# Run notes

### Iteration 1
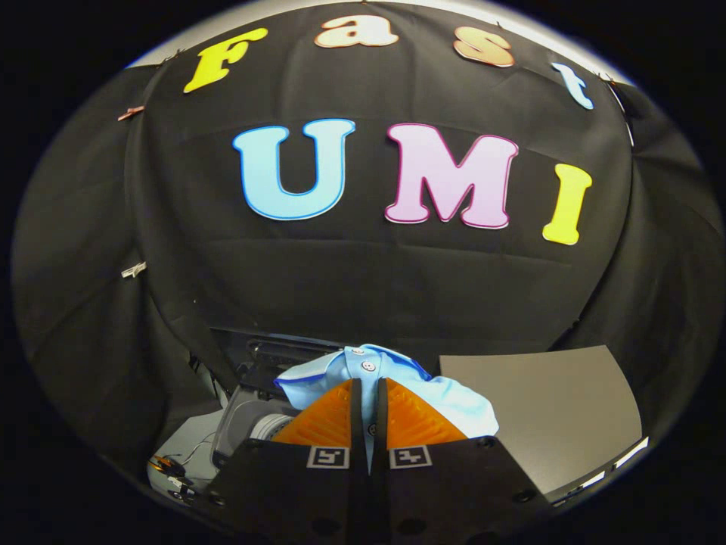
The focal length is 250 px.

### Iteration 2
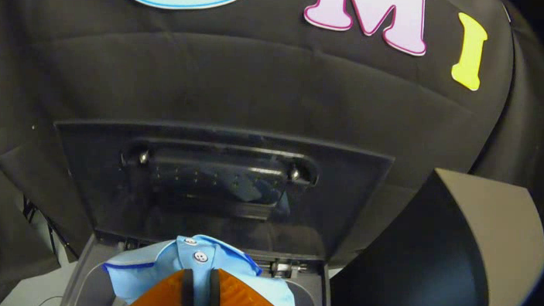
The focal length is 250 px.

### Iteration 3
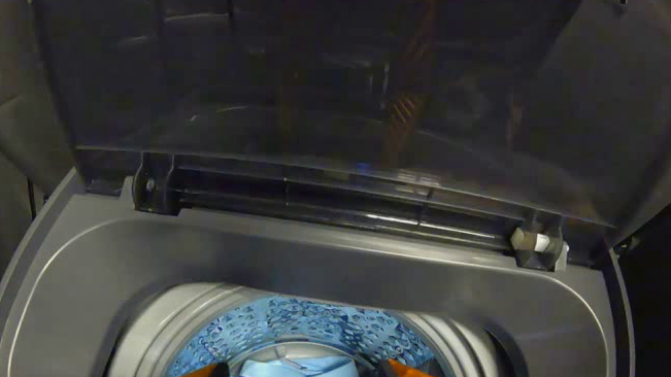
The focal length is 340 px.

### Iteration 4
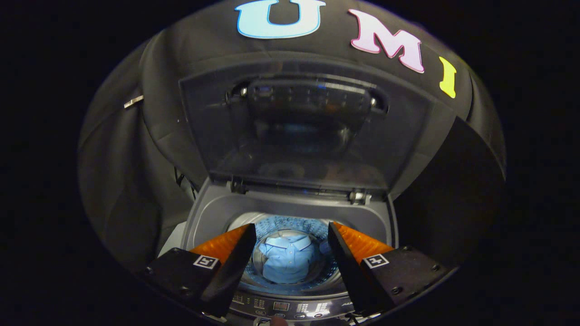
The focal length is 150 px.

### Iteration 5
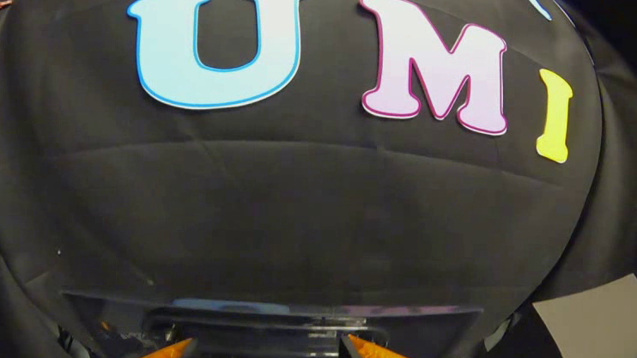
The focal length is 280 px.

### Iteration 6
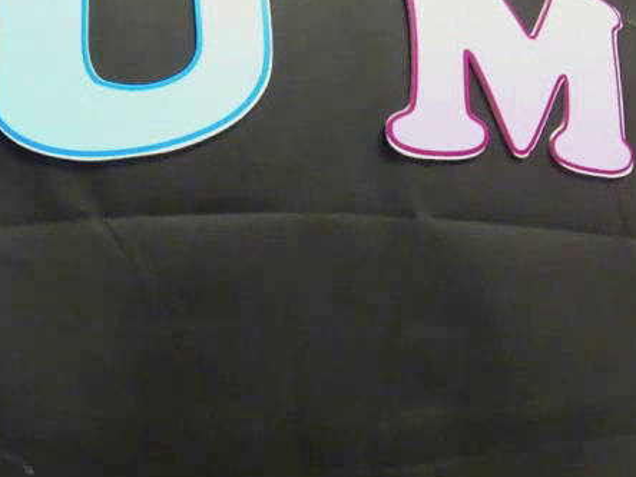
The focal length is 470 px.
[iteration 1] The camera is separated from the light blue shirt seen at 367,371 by 150 millimetres.
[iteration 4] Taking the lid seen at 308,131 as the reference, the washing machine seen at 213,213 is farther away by 49 millimetres.
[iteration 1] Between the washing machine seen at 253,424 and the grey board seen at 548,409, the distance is 656 millimetres.
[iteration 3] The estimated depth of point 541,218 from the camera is 184 millimetres.
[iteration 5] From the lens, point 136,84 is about 455 millimetres away.
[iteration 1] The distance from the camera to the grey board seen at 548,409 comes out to 251 millimetres.
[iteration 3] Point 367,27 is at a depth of 131 millimetres.
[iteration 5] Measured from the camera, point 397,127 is 578 millimetres away.
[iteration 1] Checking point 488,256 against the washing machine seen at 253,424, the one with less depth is the washing machine seen at 253,424.
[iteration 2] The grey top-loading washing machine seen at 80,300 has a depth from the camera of 214 millimetres.
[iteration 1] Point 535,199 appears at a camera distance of 627 millimetres.
